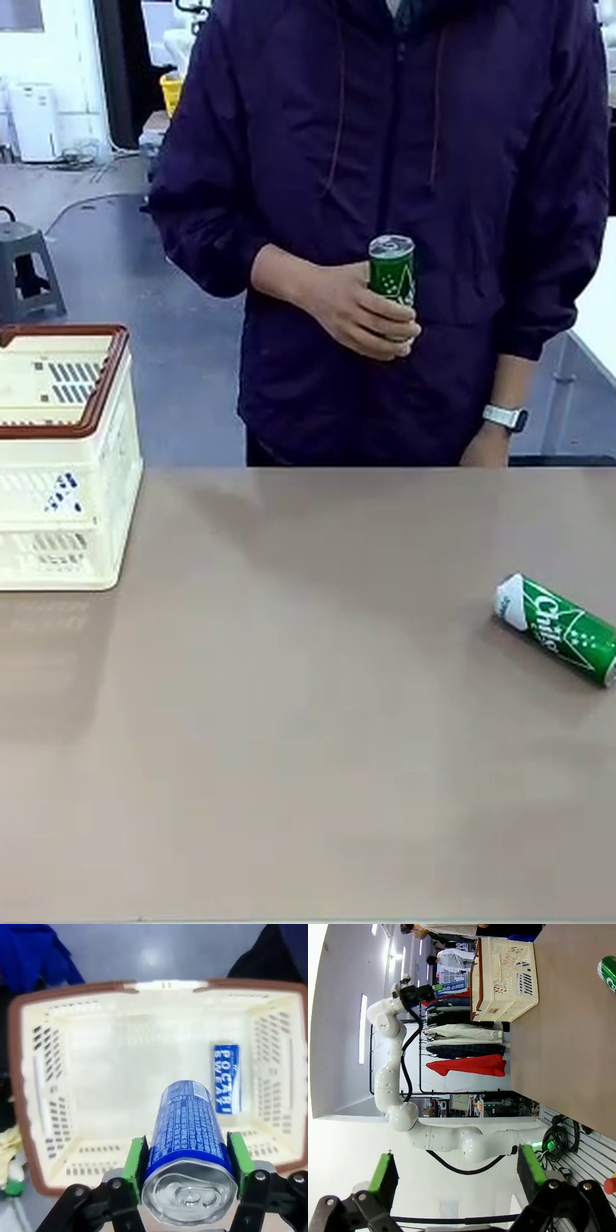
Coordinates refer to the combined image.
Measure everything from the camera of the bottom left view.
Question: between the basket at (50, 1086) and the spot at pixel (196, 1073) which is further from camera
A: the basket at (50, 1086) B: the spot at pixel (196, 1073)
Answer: B

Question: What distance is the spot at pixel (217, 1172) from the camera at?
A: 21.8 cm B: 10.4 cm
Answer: B

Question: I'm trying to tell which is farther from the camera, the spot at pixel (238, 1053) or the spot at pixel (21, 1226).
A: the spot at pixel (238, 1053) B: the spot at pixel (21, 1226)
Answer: B

